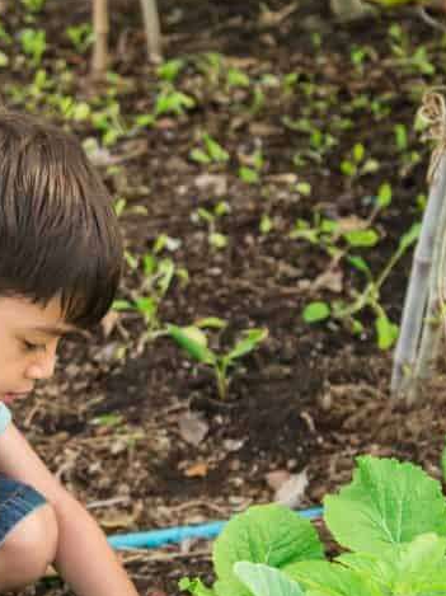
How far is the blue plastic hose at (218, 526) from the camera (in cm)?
234.0
